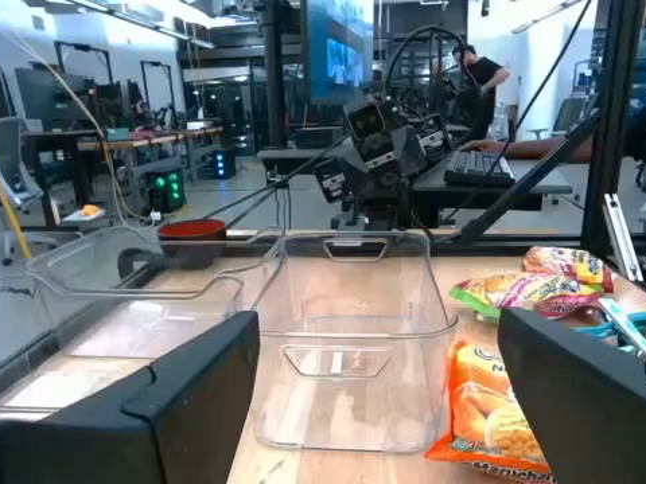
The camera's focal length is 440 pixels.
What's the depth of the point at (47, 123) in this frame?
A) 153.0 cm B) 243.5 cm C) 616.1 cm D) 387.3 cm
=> D) 387.3 cm
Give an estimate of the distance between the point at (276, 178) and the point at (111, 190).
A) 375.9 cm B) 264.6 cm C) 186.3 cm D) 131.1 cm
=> A) 375.9 cm
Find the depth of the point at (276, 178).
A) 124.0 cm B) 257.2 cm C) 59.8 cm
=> A) 124.0 cm
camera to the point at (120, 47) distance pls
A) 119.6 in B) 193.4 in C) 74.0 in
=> B) 193.4 in
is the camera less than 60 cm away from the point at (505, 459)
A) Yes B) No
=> A) Yes
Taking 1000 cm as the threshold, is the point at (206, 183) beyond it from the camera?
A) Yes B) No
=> B) No
